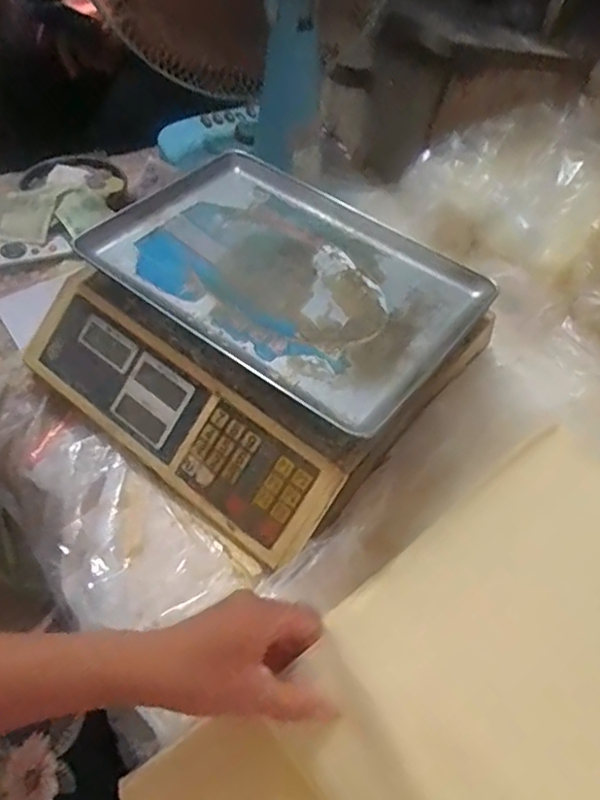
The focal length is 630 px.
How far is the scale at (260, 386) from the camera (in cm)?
60.0
